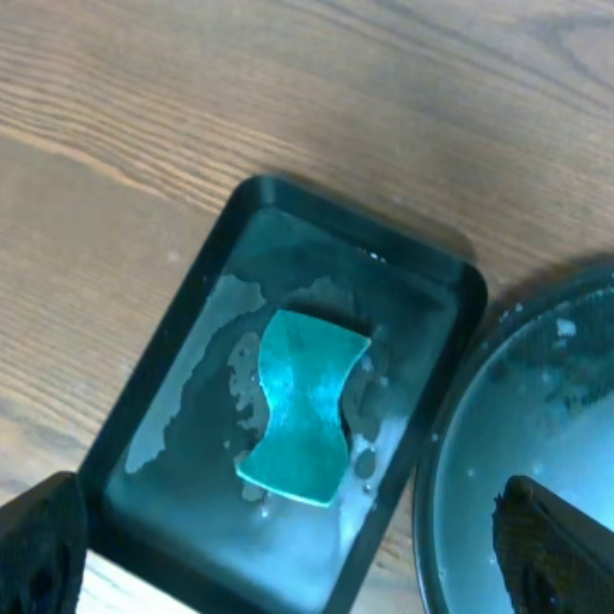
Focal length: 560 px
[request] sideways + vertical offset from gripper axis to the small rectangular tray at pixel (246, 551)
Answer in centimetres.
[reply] Left: 2.9 centimetres / down: 23.6 centimetres
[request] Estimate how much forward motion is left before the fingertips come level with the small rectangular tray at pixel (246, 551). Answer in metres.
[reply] 0.188 metres
